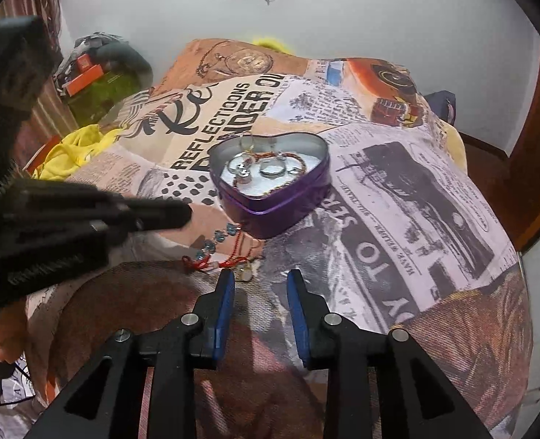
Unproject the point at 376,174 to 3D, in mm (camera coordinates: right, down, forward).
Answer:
(101, -43, 194)

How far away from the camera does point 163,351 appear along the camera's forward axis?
5.8 cm

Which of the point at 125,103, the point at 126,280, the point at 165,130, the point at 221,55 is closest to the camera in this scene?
the point at 126,280

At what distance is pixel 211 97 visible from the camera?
0.324m

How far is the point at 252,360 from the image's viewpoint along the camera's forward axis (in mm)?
105

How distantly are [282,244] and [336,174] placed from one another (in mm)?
92

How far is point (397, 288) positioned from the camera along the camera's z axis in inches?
4.59

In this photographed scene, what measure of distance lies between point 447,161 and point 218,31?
148.1 cm

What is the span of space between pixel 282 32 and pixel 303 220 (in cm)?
138.6

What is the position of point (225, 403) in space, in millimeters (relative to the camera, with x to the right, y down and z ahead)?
(-22, 95, 86)

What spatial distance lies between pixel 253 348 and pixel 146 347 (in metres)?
0.064

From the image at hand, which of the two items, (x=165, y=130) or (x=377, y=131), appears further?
(x=165, y=130)

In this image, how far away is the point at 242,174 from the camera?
174 mm

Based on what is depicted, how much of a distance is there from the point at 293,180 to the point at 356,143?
0.119 m

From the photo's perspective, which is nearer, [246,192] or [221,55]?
[246,192]

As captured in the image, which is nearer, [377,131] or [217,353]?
[217,353]

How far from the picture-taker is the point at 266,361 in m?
0.105

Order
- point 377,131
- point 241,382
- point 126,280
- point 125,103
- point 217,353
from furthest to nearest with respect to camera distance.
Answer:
point 125,103, point 377,131, point 126,280, point 241,382, point 217,353

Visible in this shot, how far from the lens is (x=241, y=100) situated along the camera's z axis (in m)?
0.309

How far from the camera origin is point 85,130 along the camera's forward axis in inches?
18.86

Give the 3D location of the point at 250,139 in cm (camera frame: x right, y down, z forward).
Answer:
(-1.7, -7.5, 20.1)

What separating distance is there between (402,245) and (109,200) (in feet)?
0.624

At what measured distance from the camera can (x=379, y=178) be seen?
19.0 centimetres
